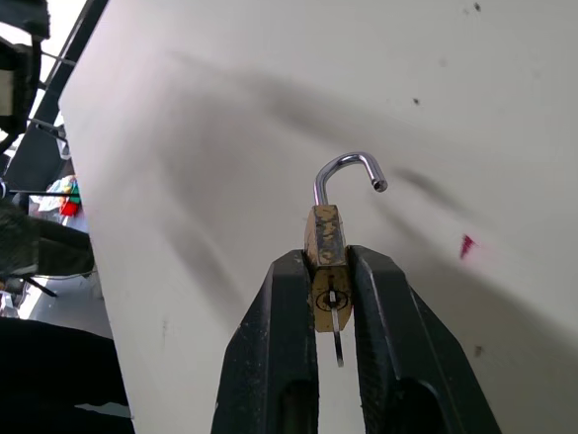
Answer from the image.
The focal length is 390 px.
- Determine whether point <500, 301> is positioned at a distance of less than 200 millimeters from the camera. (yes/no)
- Yes
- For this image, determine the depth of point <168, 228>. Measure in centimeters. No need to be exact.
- Depth: 22 centimeters.
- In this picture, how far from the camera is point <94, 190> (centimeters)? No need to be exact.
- Approximately 34 centimeters.
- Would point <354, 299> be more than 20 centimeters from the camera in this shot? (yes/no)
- No
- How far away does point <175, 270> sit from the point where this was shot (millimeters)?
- The depth is 206 millimeters.
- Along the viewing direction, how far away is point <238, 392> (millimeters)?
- 61 millimeters, roughly.
